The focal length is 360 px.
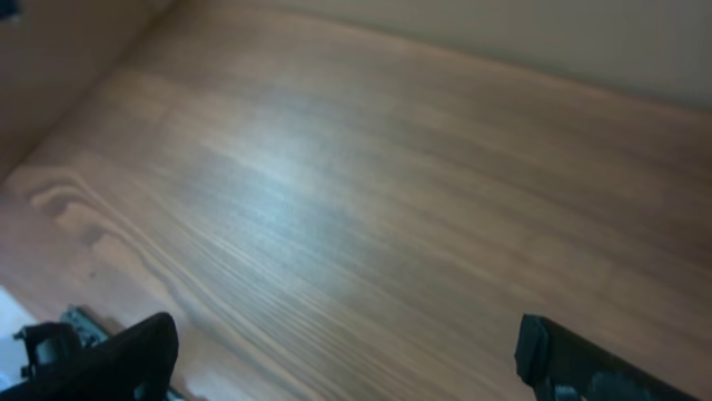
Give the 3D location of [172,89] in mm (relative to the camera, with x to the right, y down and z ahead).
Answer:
(-400, -246, 801)

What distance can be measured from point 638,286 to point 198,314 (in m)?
0.63

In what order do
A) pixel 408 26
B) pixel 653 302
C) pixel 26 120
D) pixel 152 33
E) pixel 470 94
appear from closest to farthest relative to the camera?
pixel 653 302, pixel 470 94, pixel 408 26, pixel 26 120, pixel 152 33

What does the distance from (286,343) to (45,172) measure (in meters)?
0.67

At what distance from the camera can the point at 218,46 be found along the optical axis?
83.6 centimetres

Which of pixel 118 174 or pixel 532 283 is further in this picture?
pixel 118 174

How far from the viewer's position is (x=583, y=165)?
548 mm

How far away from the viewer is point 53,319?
0.61m

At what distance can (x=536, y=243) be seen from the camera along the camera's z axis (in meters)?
0.51

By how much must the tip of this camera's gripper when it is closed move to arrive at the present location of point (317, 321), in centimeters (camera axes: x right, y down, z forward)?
(-5.0, 14.2, 43.1)

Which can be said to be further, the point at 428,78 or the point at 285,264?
the point at 428,78

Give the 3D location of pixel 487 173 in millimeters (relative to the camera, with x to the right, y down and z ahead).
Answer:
(215, -42, 573)

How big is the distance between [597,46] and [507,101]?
148mm

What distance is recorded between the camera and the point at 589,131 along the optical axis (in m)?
0.57

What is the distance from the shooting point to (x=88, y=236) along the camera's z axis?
0.67 meters

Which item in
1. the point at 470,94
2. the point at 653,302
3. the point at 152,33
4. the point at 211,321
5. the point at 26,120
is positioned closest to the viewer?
the point at 653,302

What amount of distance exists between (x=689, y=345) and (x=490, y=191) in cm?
29.8

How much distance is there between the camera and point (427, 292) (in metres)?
0.51

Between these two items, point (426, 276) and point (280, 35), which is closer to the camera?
point (426, 276)

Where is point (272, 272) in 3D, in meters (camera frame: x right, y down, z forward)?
(-0.127, 0.115, 0.572)

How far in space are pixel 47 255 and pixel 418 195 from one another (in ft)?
2.29

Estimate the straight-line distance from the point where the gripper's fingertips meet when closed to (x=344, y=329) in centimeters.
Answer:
44.6

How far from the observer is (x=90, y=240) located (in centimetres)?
66.9

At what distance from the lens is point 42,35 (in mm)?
750

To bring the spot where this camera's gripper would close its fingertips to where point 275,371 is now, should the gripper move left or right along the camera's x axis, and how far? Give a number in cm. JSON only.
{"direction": "left", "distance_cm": 10.9}

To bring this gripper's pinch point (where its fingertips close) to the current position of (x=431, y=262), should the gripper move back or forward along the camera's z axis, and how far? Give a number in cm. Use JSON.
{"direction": "forward", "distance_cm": 43.6}

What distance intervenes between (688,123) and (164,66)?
1019mm
